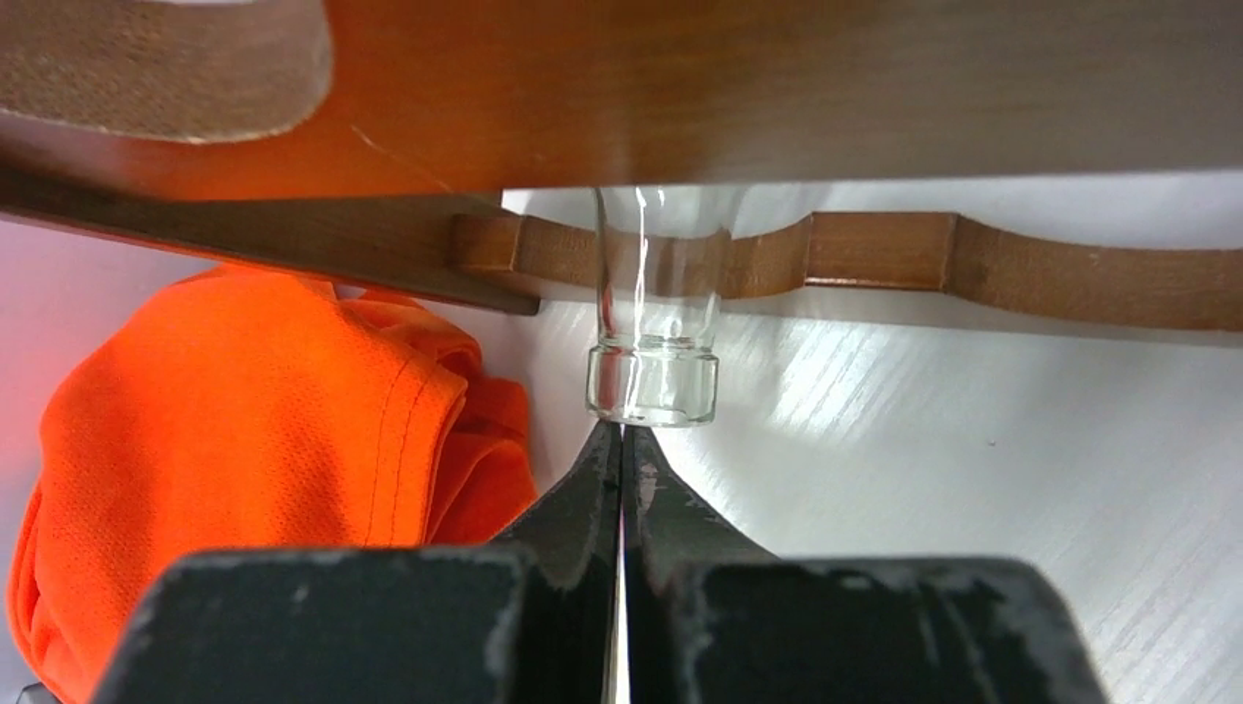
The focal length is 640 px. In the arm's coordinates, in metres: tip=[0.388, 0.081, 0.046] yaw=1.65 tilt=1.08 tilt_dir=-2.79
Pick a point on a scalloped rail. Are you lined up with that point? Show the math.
Scalloped rail: at (880, 257)
Spot straight below the gripper: (676, 433)
Gap right in the image ≈ 0.060 m
Gap up in the image ≈ 0.033 m
Image right, in the arm's axes = (cos(yaw), sin(yaw)) = (cos(1.65), sin(1.65)) = (-0.079, 0.997)
Image up, in the arm's axes = (-sin(yaw), cos(yaw)) = (-0.997, -0.079)
Move = gap right × image right + gap up × image up = 0.060 × (-0.079, 0.997) + 0.033 × (-0.997, -0.079) = (-0.038, 0.057) m
New position = tip + move = (0.388, 0.081) + (-0.038, 0.057) = (0.350, 0.138) m
Length of the move = √((-0.038)² + 0.057²) = 0.069 m
Lined up (within 0.02 m)? 0.069 ≥ 0.02, so no
